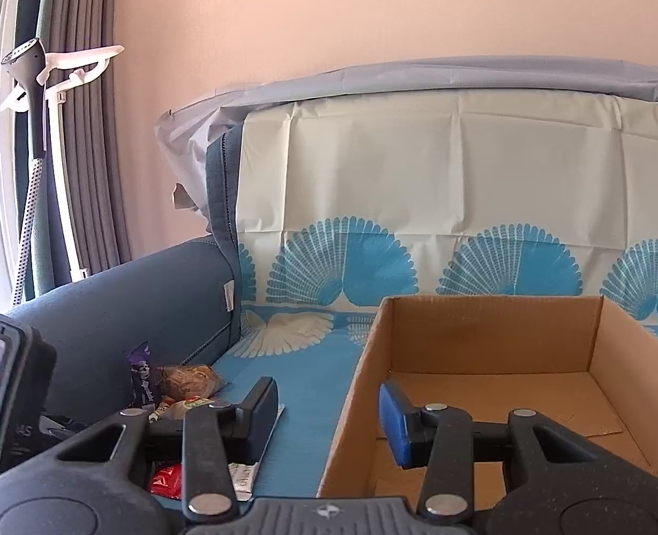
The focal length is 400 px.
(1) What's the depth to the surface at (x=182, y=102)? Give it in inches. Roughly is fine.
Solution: Roughly 37 inches
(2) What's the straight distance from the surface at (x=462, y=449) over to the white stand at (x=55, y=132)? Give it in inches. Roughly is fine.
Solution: Roughly 37 inches
